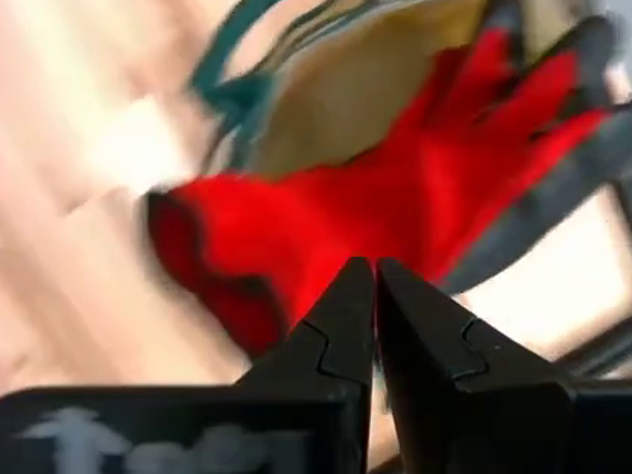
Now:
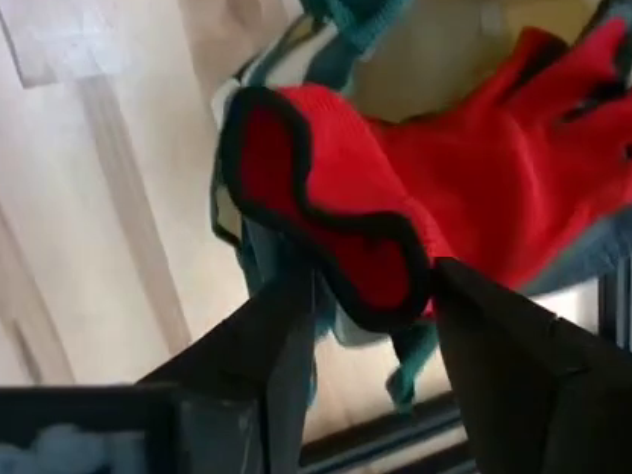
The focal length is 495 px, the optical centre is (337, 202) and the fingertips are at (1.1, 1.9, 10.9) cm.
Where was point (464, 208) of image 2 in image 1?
[386, 232]
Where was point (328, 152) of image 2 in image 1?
[223, 226]
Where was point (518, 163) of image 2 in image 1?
[429, 178]
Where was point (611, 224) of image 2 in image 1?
[513, 212]
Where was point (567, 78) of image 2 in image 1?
[470, 88]
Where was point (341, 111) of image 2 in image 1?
[239, 188]
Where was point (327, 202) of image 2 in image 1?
[223, 265]
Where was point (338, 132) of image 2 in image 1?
[235, 208]
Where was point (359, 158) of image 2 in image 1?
[262, 221]
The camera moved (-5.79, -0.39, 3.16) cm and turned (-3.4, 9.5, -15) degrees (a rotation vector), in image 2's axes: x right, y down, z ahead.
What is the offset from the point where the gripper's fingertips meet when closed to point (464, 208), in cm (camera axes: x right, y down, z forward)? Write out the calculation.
Same point in image 1: (386, 232)
Lens distortion: small
Corrected for the turn = (386, 232) rotated by (3.4, -9.5, 15) degrees = (299, 204)
Shift in x = 299 - 464 = -165 px
Pixels from centre = 299 - 337 = -38 px
Depth = (focal length × move right - pixels from centre × move ahead) / shift = (495 × (-5.79) - (-38) × 3.16) / (-165) = (-2866.05 - (-120.08)) / (-165) = -2745.97 / (-165) = 16.6 cm
Right of the camera = (x - centre x) × depth / focal length = (464 - 337) × 16.6 / 495 = 4.3 cm
Down from the camera = (y - centre y) × depth / focal length = (208 - 202) × 16.6 / 495 = 0.2 cm
From the fingertips = (right, down, depth) - fingertips = (4.3, 0.2, 16.6) - (1.1, 1.9, 10.9) = (3.2, -1.7, 5.7) cm
Between the fingers? no
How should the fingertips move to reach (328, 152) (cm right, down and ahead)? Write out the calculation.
Same point in image 1: (223, 226)
Lens distortion: small
Corrected for the turn = (223, 226) rotated by (3.4, -9.5, 15) degrees = (135, 154)
Shift in x = 135 - 328 = -193 px
Pixels from centre = 135 - 337 = -202 px
Depth = (focal length × move right - pixels from centre × move ahead) / shift = (495 × (-5.79) - (-202) × 3.16) / (-193) = (-2866.05 - (-638.32)) / (-193) = -2227.73 / (-193) = 11.5 cm
Right of the camera = (x - centre x) × depth / focal length = (328 - 337) × 11.5 / 495 = -0.2 cm
Down from the camera = (y - centre y) × depth / focal length = (152 - 202) × 11.5 / 495 = -1.2 cm
From the fingertips = (right, down, depth) - fingertips = (-0.2, -1.2, 11.5) - (1.1, 1.9, 10.9) = (-1.3, -3.1, 0.6) cm
Between the fingers? no
